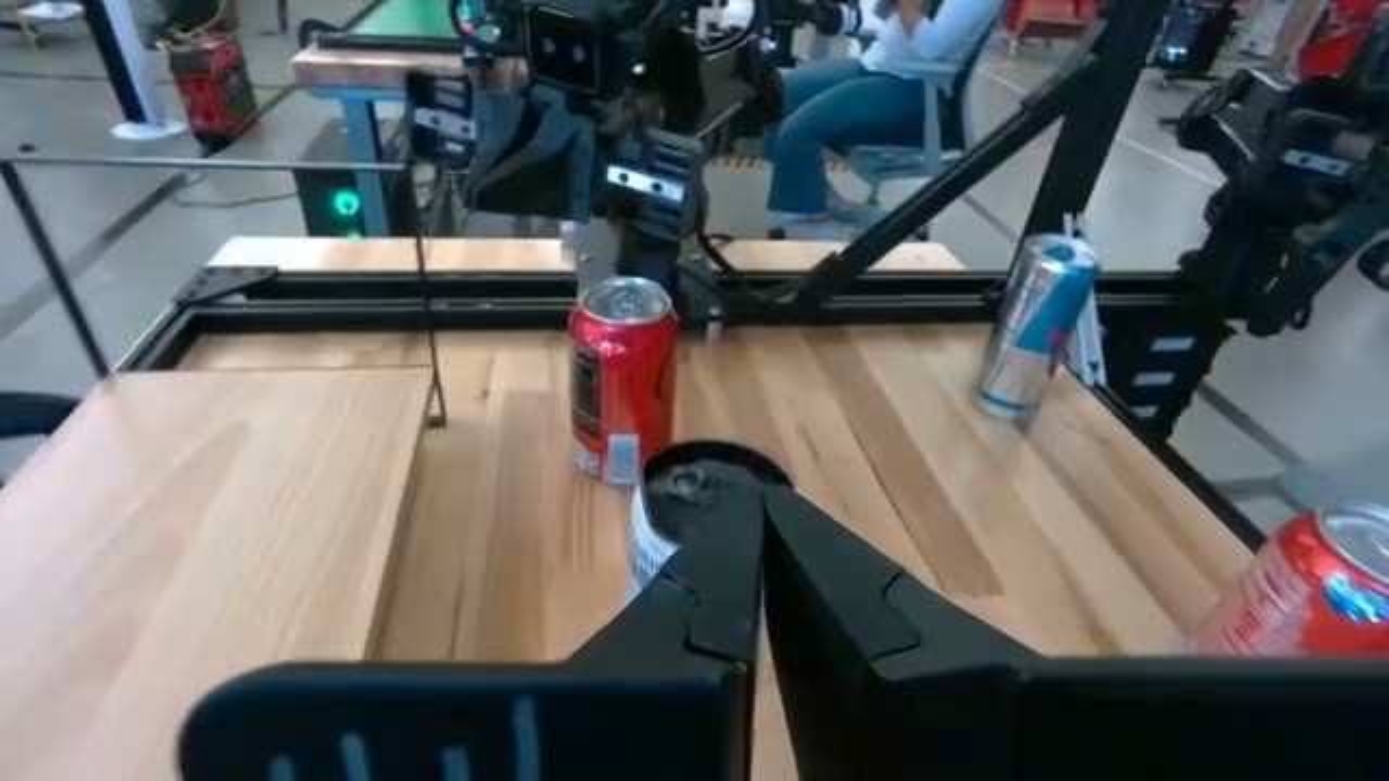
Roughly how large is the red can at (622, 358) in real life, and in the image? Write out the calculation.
Actual size ≈ 13.0 cm
Edges: (622, 276), (622, 484)
Size in pixels = 484 - 276 = 208 px
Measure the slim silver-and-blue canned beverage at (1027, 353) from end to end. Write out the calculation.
Actual size ≈ 13.9 cm
Edges: (1006, 418), (1066, 237)
Size in pixels = √((1066 - 1006)² + (418 - 237)²) = 191 px
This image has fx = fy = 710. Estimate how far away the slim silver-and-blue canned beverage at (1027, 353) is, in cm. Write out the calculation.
Depth = focal length × actual size / size in pixels = 710 × 13.9 / 191 = 51.7 cm
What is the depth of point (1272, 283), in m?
0.70
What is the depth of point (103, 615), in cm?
30.2
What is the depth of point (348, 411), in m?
0.43
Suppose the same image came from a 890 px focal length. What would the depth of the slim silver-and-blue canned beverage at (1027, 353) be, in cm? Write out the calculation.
Depth = focal length × actual size / size in pixels = 890 × 13.9 / 191 = 64.8 cm
